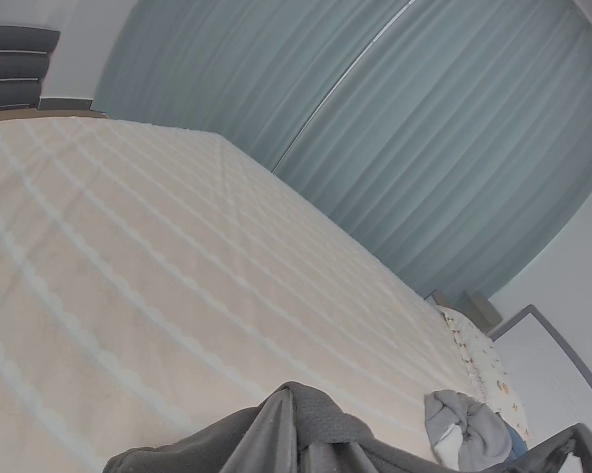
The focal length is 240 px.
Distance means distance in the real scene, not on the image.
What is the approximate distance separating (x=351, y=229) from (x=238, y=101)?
3.303 feet

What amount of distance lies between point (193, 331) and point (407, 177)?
1325 mm

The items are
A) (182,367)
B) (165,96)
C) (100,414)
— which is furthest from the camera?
(165,96)

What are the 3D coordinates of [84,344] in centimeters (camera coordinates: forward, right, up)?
(15.9, -19.9, -9.2)

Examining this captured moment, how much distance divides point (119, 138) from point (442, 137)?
1422 mm

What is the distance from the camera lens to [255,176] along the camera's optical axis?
905 millimetres

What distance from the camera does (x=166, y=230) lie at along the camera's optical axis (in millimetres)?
359

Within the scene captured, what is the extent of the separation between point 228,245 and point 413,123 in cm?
122.4

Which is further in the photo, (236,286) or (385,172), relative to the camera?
(385,172)

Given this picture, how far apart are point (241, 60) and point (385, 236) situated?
1337mm

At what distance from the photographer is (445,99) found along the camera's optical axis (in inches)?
42.45

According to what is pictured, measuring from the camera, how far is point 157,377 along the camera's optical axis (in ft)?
0.591

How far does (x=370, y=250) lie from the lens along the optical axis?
4.649 feet

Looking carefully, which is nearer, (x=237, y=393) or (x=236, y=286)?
(x=237, y=393)

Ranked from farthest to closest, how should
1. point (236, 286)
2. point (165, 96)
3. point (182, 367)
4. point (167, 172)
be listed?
point (165, 96)
point (167, 172)
point (236, 286)
point (182, 367)

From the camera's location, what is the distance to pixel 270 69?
1.205m

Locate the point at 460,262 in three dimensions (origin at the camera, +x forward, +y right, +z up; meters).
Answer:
(1.361, 1.085, -0.138)

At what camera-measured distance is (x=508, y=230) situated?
3.988 ft

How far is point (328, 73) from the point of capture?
1.161 m

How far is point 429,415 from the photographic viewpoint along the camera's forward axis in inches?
14.08

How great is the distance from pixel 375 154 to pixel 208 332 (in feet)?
4.143

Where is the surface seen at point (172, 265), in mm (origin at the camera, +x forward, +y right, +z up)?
(310, -174, -37)

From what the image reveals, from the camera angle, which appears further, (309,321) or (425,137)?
(425,137)
